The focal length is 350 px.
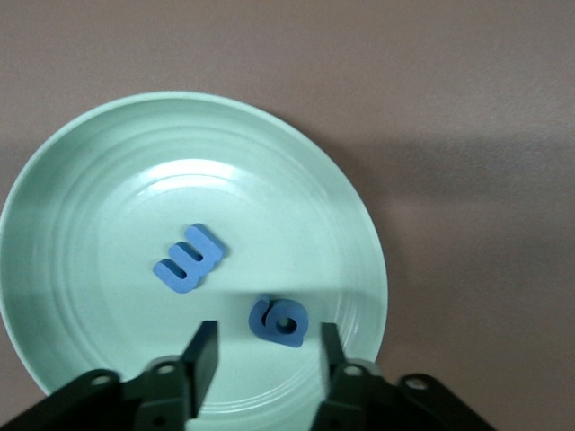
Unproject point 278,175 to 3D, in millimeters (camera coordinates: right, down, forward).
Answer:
(-6, -22, 176)

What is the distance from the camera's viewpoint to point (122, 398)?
0.350 feet

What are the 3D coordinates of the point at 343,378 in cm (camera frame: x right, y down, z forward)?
(1.7, 5.1, 11.2)

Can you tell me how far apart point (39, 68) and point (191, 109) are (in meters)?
0.093

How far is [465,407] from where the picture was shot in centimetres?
9.7

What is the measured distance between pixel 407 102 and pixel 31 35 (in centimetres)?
19.6

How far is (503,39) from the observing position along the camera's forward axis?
0.167m

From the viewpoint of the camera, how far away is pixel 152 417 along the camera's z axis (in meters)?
0.085

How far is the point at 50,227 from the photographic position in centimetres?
18.4

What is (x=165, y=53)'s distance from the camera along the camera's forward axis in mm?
177

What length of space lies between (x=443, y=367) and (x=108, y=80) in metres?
0.246

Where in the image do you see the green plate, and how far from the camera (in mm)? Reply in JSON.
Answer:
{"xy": [91, 135], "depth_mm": 168}

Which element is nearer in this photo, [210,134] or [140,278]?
[210,134]

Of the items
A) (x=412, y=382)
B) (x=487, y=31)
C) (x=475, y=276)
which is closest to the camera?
(x=412, y=382)

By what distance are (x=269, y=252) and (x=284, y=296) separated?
26 mm

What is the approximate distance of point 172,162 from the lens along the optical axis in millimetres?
180

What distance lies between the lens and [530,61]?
0.552 ft

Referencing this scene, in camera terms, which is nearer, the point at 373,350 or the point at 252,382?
the point at 373,350
